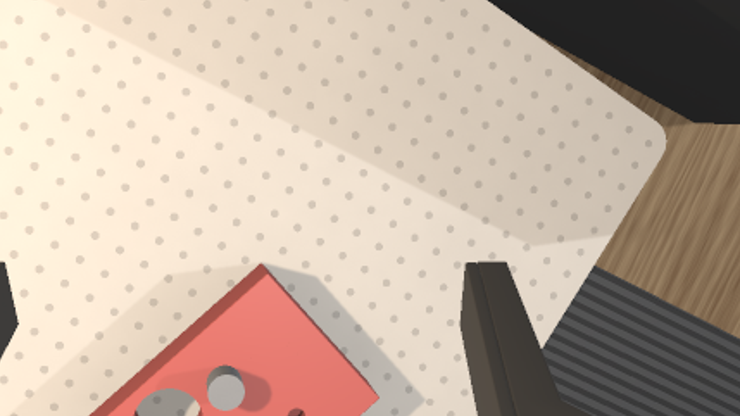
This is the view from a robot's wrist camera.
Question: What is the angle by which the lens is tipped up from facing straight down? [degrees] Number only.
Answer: 14

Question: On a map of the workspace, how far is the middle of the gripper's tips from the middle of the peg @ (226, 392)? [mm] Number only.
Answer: 123

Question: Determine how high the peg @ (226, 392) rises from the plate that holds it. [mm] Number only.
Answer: 18

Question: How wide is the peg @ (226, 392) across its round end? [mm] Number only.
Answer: 21

